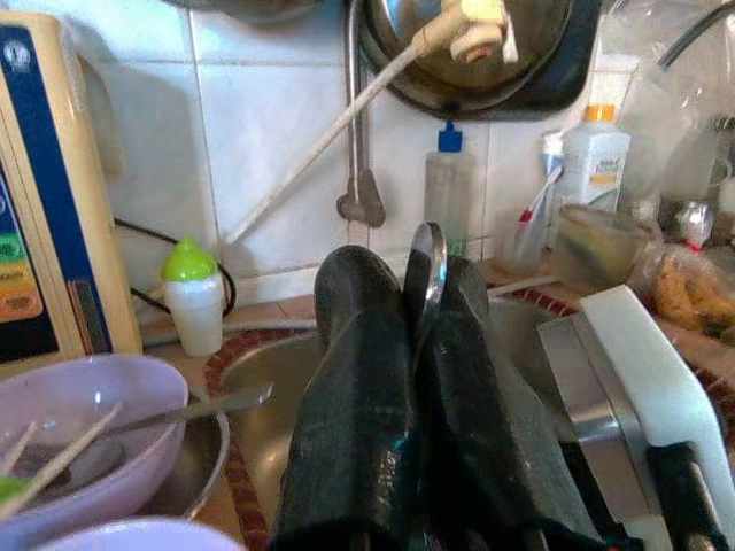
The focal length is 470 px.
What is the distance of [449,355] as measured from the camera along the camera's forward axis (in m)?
0.066

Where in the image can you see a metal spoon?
(428,258)

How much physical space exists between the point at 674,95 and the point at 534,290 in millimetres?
355

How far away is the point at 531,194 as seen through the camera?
2.420 ft

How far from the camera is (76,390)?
321mm

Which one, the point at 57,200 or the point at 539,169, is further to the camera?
the point at 539,169

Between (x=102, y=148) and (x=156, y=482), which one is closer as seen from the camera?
(x=156, y=482)

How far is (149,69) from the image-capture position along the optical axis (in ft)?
1.500

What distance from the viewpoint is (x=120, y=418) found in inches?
12.31

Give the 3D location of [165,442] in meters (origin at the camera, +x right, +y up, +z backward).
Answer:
(-0.117, -0.096, -0.263)

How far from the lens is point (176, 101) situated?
0.476m

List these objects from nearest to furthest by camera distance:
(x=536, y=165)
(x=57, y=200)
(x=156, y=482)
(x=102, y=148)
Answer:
1. (x=156, y=482)
2. (x=57, y=200)
3. (x=102, y=148)
4. (x=536, y=165)

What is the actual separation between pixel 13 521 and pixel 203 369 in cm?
23.0

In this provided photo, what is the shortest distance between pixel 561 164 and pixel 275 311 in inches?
16.68

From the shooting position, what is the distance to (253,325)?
50.8 cm

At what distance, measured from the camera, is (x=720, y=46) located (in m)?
0.622

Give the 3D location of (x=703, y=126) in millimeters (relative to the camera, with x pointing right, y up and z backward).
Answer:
(469, 210, -640)

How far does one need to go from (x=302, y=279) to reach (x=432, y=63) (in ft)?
0.993
